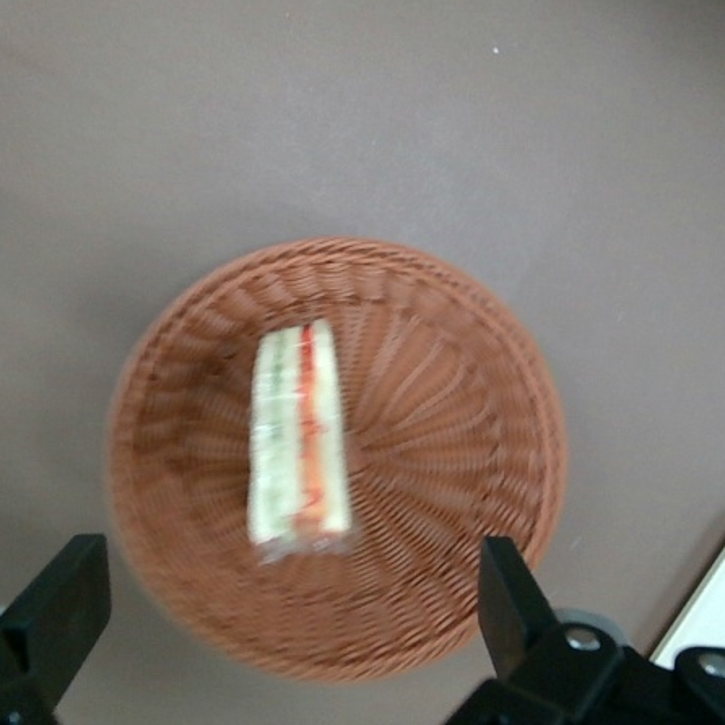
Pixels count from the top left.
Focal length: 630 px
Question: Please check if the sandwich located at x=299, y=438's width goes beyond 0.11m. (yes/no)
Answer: no

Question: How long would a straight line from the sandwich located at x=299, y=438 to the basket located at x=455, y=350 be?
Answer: 0.140m

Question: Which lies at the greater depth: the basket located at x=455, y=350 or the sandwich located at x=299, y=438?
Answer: the basket

